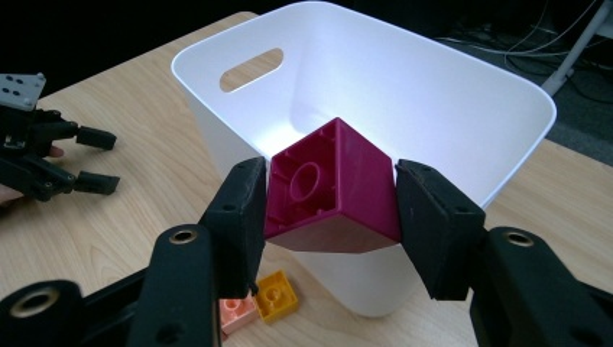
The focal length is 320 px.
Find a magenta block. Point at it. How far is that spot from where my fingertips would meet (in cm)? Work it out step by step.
Where the fingertips would meet: at (330, 191), depth ≈ 11.2 cm
Magenta block: at (307, 184), depth ≈ 9.8 cm
Forward = object depth − fingertip depth = 9.8 − 11.2 = -1.4 cm
Right of the fingertips ≈ -0.8 cm
Down from the fingertips ≈ -0.3 cm
Total distance = √(forward² + right² + down²) = √((-1.4)² + (-0.8)² + (-0.3)²) = 1.6 cm
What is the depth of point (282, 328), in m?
0.260
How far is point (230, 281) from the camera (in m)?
0.077
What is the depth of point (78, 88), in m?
0.502
